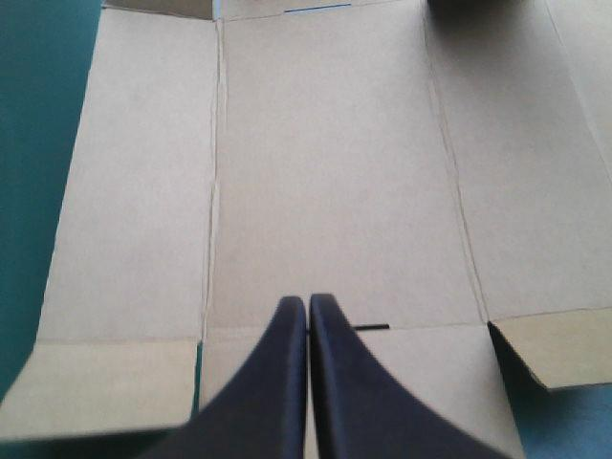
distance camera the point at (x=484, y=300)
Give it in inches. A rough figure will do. It's 13 inches away.
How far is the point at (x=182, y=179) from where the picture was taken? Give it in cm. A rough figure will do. The depth is 38 centimeters.
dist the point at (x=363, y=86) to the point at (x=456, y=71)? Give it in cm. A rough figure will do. About 9 centimeters apart.
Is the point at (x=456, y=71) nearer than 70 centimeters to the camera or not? Yes.
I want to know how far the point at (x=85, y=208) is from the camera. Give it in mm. 367 millimeters from the camera.
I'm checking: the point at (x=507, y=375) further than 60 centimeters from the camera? No.
